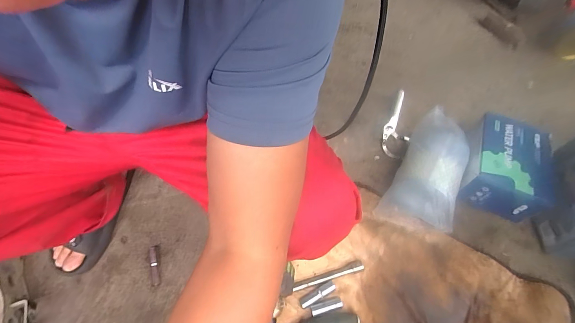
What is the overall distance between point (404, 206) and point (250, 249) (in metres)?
0.512

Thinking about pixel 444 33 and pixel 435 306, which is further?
pixel 444 33

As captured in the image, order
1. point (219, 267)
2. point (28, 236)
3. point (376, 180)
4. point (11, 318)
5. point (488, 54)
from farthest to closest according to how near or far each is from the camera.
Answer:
point (488, 54)
point (376, 180)
point (11, 318)
point (28, 236)
point (219, 267)

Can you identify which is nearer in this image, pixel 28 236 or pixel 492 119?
pixel 28 236

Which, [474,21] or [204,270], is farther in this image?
[474,21]

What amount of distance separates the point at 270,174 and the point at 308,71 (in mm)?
84

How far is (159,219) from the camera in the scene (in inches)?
27.38

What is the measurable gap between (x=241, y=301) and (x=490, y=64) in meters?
1.198

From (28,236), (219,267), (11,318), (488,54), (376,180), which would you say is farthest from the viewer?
(488,54)

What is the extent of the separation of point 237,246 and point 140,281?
0.504m

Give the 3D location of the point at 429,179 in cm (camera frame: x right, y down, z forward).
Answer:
(31.4, 3.9, 65.7)

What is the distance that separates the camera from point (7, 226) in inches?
16.33

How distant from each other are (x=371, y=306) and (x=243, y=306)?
1.486 ft

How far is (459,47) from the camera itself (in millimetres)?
1114

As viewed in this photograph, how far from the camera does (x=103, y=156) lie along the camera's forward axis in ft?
1.359

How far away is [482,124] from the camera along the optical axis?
2.696 ft

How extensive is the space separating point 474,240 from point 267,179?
0.682m

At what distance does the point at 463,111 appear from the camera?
0.886 metres

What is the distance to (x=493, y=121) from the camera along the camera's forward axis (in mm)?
811

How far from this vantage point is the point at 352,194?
13.70 inches

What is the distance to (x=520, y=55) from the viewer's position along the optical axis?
1.068 meters

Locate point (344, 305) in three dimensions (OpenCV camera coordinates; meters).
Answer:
(0.113, 0.286, 0.592)

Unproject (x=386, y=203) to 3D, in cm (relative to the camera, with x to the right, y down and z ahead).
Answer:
(23.7, 10.0, 71.0)
